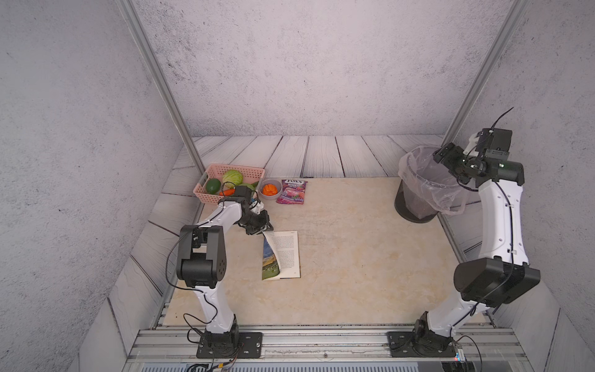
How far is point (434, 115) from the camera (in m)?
1.005
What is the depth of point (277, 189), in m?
1.139
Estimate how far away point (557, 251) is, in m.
0.631
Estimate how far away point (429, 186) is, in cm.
85.1
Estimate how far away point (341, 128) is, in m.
1.048
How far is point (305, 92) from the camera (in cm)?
93.5
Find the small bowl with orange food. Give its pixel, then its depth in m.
(267, 189), 1.101 m
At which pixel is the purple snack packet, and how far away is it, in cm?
(292, 192), 114.7 cm
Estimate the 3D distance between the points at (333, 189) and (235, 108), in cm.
58.9
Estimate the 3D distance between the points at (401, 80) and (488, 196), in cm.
59.5
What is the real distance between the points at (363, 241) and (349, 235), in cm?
6.6
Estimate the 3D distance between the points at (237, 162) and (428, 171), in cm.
90.5
